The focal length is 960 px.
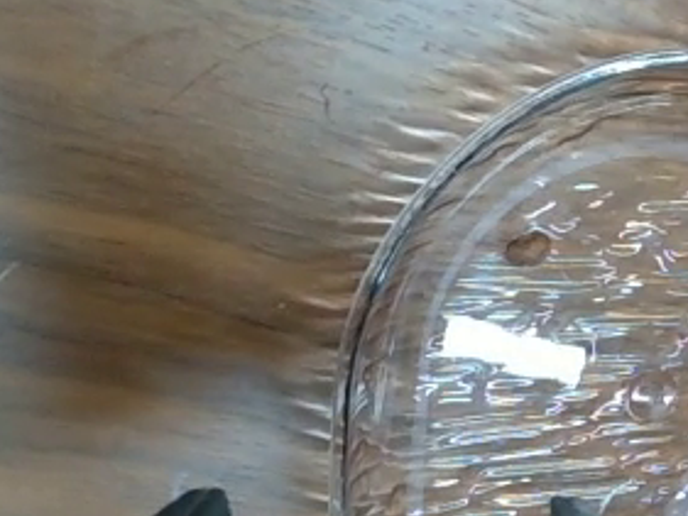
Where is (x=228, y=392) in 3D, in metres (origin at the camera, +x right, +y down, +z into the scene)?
(-0.020, 0.024, 0.172)

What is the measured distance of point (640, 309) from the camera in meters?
0.186

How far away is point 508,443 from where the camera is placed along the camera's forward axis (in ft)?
0.618

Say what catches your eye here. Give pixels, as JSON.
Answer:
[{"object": "glass plate", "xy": [681, 385]}]

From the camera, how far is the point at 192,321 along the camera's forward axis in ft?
0.546

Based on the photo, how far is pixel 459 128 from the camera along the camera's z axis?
6.55 inches

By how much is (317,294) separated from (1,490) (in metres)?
0.064

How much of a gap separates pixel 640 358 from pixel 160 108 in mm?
104

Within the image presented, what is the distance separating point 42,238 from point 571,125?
0.091 metres

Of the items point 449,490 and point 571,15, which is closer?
point 571,15

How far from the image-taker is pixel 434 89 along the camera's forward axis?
0.163 metres

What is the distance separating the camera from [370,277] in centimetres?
17.1

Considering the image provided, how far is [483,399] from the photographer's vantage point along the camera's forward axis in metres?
0.184

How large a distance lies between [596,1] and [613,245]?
45 millimetres

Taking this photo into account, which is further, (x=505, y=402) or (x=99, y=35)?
(x=505, y=402)

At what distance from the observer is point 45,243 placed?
157mm

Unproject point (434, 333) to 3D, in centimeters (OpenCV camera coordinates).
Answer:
(1.7, 1.4, 17.7)
